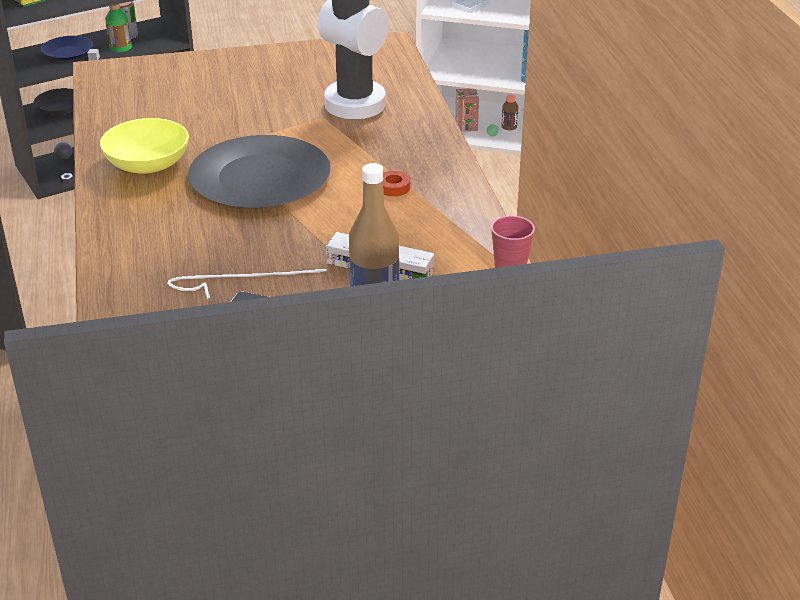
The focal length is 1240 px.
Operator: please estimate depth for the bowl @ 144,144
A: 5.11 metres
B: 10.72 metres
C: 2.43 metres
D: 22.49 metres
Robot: C
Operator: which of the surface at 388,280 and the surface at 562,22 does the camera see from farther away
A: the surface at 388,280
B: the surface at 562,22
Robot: B
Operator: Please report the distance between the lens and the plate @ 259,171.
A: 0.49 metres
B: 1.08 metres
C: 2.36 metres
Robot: C
